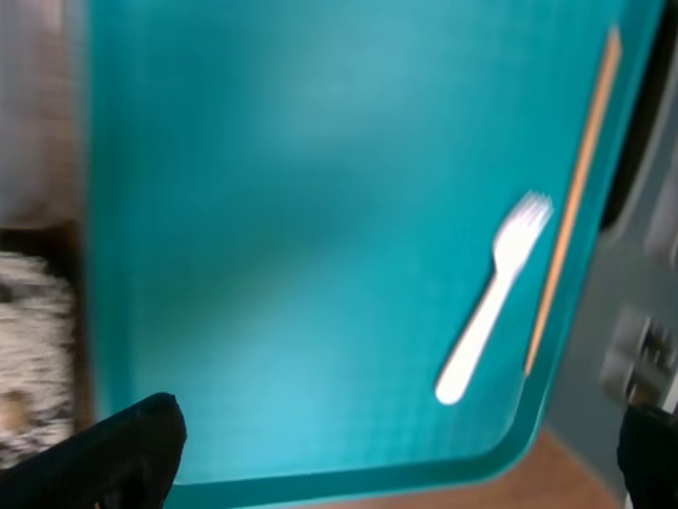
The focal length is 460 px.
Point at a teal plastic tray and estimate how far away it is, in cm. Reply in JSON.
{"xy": [326, 133], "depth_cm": 25.8}
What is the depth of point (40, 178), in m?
0.222
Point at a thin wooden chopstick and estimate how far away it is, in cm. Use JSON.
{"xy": [613, 47], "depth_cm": 28.6}
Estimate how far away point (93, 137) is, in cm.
22.1
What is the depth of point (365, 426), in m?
0.331
